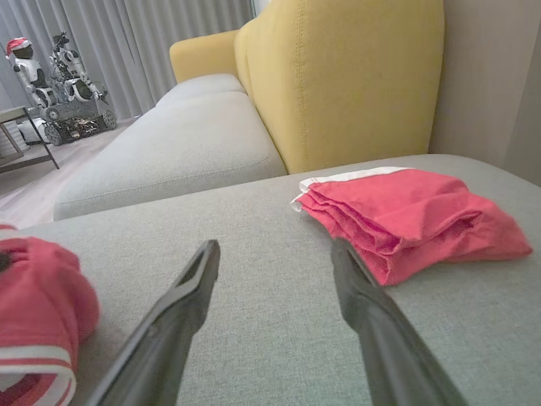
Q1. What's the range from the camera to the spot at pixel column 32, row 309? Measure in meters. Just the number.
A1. 0.149

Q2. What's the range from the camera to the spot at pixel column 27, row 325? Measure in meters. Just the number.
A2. 0.144

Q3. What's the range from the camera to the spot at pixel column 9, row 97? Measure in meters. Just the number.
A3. 3.155

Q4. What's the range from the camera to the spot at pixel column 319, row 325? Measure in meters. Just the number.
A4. 0.201

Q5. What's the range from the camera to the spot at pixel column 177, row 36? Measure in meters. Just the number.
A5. 3.303

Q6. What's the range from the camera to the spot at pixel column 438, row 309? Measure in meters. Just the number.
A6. 0.199

